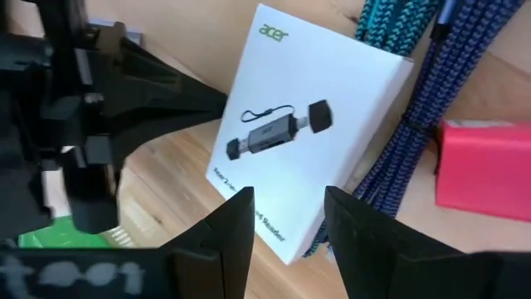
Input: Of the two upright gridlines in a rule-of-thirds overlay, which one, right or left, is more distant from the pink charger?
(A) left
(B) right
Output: A
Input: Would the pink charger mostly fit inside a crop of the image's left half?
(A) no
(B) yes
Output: A
